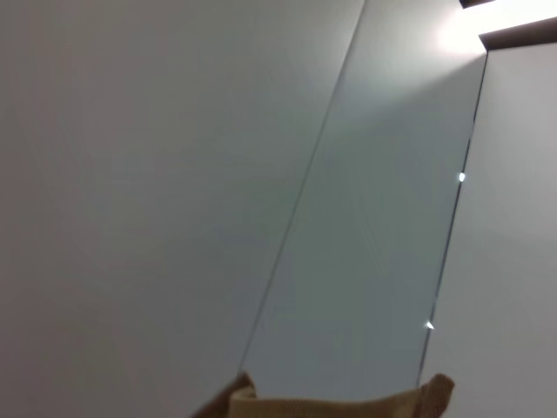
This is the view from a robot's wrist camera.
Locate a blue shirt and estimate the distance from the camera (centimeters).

I can't spot any blue shirt.

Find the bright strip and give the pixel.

487,22

